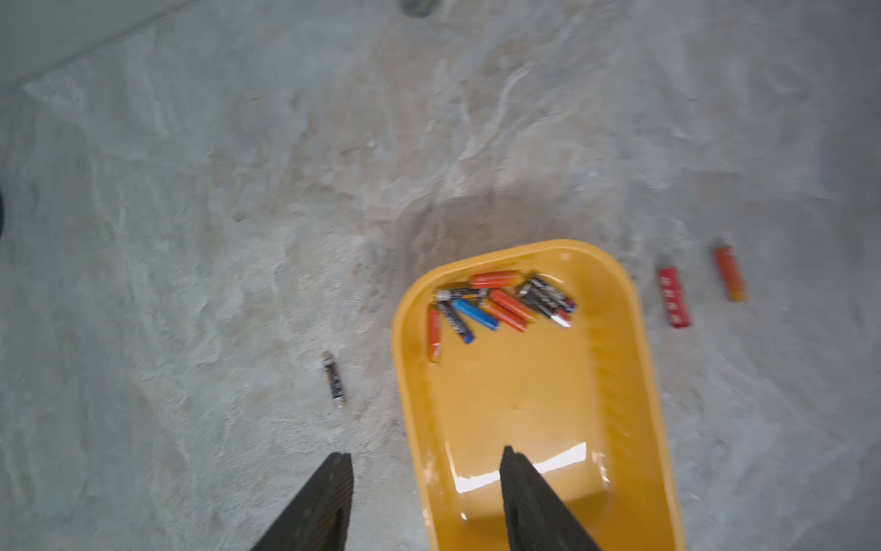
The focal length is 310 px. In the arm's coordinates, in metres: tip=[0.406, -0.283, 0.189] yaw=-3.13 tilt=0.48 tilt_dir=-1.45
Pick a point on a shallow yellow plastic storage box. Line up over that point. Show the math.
Shallow yellow plastic storage box: pixel (552, 391)
Going straight down, the gripper lands at: (442, 348)
Error right in the picture: about 0.094 m
Error up in the picture: about -0.033 m
Picture right, in the arm's axes = (cos(yaw), sin(yaw)) = (cos(-3.13), sin(-3.13)) = (-1.000, -0.012)
Picture up, in the arm's axes = (-sin(yaw), cos(yaw)) = (0.012, -1.000)
Move = error right * picture right + error up * picture up = 0.094 * (-1.000, -0.012) + (-0.033) * (0.012, -1.000) = (-0.094, 0.032) m
Goal = tip + move = (0.406, -0.283) + (-0.094, 0.032) = (0.312, -0.251) m
Length of the move = sqrt((-0.094)^2 + 0.032^2) = 0.099 m
Lined up before the move (within 0.02 m)? 0.099 >= 0.02, so no
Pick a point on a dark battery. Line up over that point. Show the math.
Dark battery: pixel (331, 372)
Going straight down, the gripper lands at: (442, 348)
Error right in the picture: about -0.097 m
Error up in the picture: about -0.021 m
Picture right, in the arm's axes = (cos(yaw), sin(yaw)) = (cos(-3.13), sin(-3.13)) = (-1.000, -0.012)
Picture up, in the arm's axes = (-sin(yaw), cos(yaw)) = (0.012, -1.000)
Move = error right * picture right + error up * picture up = -0.097 * (-1.000, -0.012) + (-0.021) * (0.012, -1.000) = (0.097, 0.022) m
Goal = tip + move = (0.406, -0.283) + (0.097, 0.022) = (0.503, -0.261) m
Length of the move = sqrt(0.097^2 + 0.022^2) = 0.099 m
Lined up before the move (within 0.02 m)? 0.099 >= 0.02, so no
